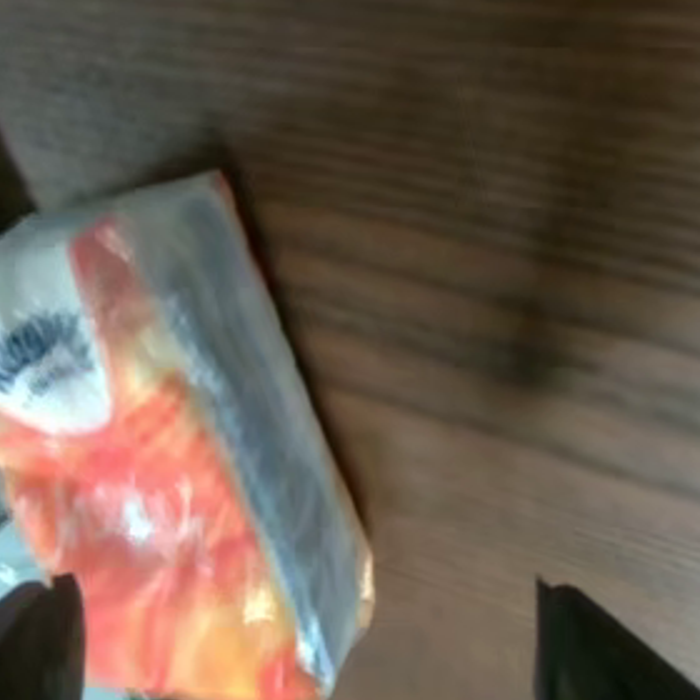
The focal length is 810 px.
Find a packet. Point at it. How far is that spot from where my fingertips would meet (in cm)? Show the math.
Where the fingertips would meet: at (286, 632), depth ≈ 9.5 cm
Packet: at (98, 338), depth ≈ 10.0 cm
Ahead = object depth - fingertip depth = 10.0 - 9.5 = 0.5 cm
Right of the fingertips ≈ -2.3 cm
Down from the fingertips ≈ -3.4 cm
Straight-line distance = sqrt(ahead^2 + right^2 + down^2) = sqrt(0.5^2 + (-2.3)^2 + (-3.4)^2) = 4.1 cm
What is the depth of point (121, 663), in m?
0.122
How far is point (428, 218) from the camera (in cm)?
10.6
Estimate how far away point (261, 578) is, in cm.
10.7
